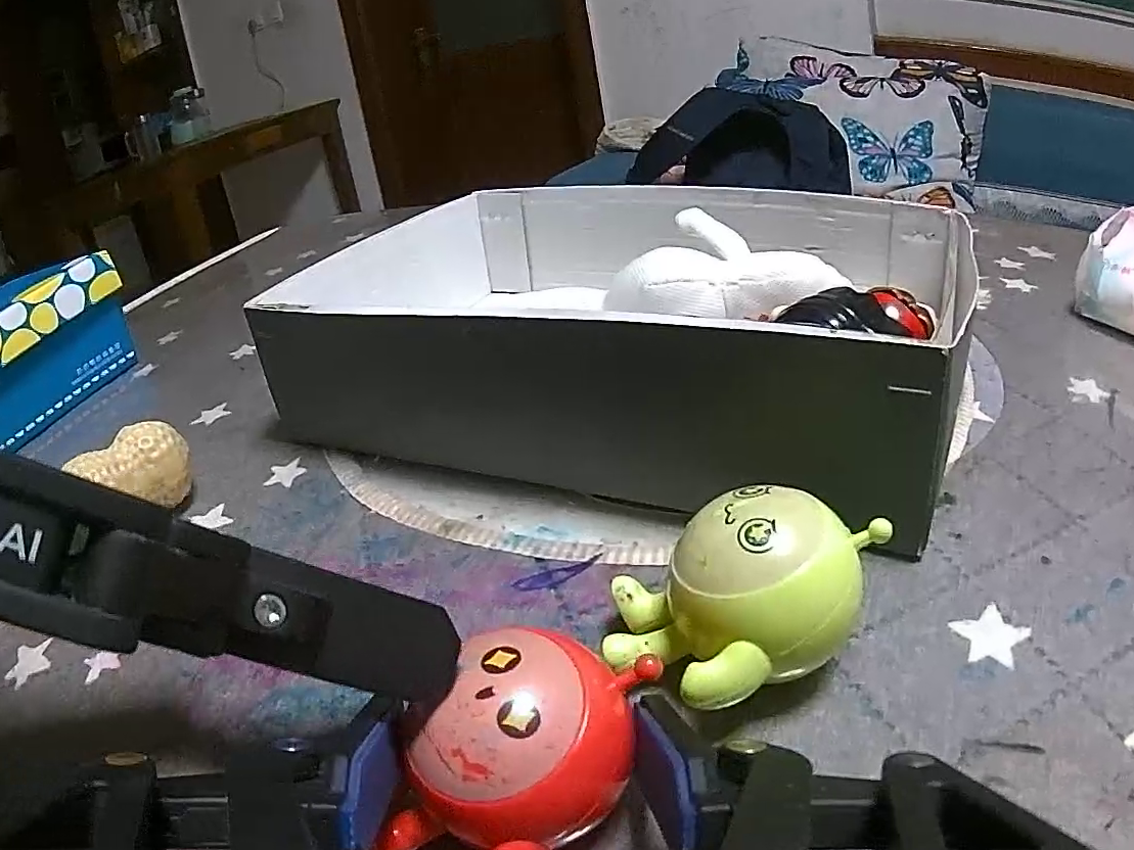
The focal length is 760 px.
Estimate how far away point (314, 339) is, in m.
0.295
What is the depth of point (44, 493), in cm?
7.6
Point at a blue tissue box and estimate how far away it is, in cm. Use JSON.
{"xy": [19, 357], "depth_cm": 42.3}
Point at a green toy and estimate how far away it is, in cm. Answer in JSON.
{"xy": [764, 583], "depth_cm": 16.1}
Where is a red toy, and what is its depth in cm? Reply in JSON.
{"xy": [519, 758], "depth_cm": 12.3}
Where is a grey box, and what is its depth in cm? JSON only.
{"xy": [383, 347], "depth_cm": 27.7}
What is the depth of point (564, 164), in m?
2.341
